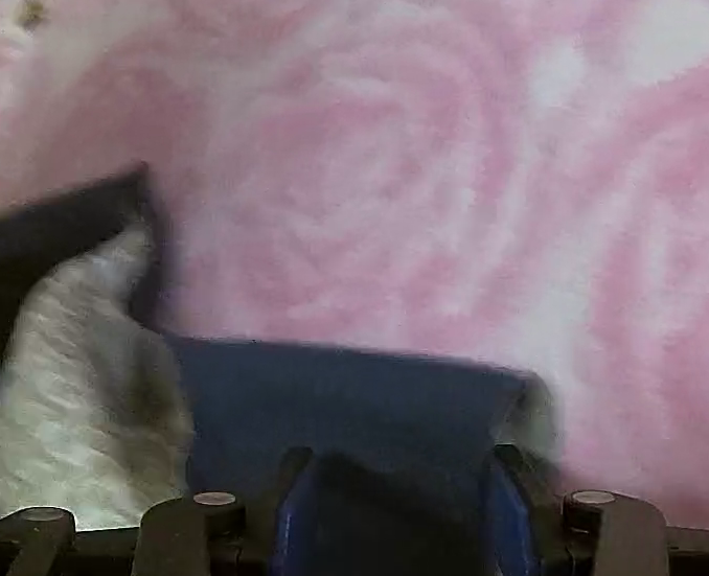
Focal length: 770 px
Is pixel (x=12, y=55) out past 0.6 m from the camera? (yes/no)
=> No
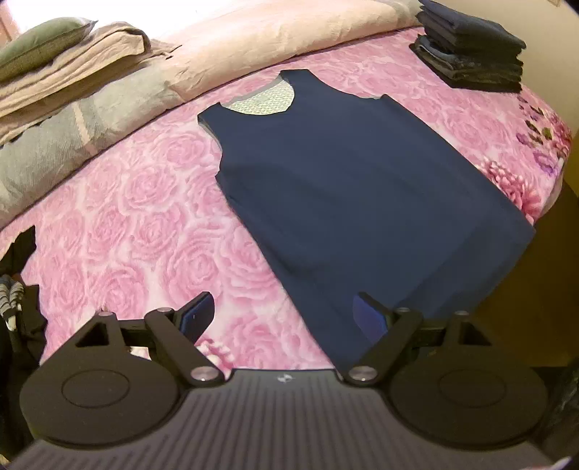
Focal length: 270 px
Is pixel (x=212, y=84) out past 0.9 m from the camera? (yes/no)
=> No
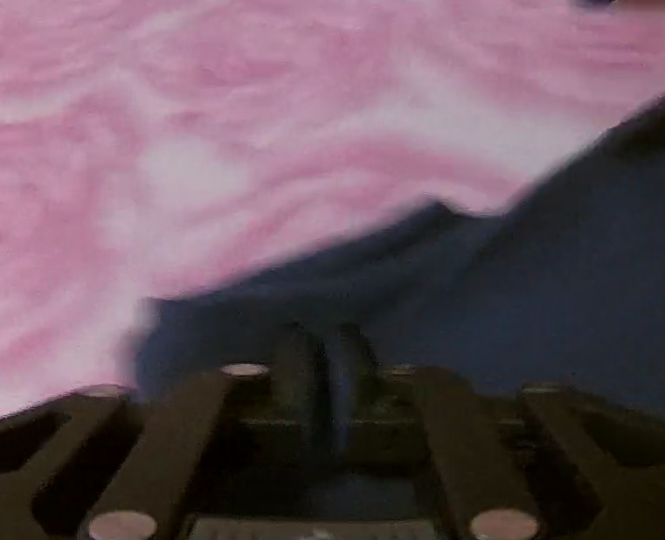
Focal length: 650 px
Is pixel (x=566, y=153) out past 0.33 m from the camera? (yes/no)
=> No
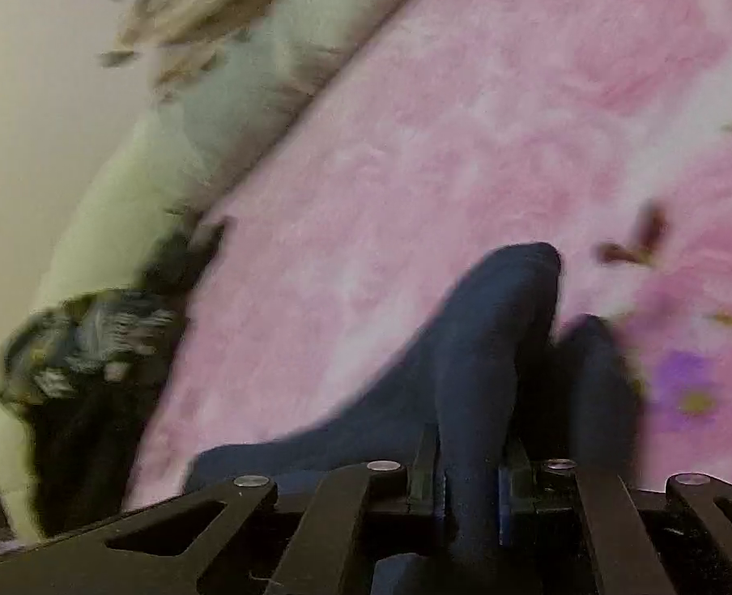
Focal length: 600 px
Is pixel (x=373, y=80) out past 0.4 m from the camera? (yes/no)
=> Yes
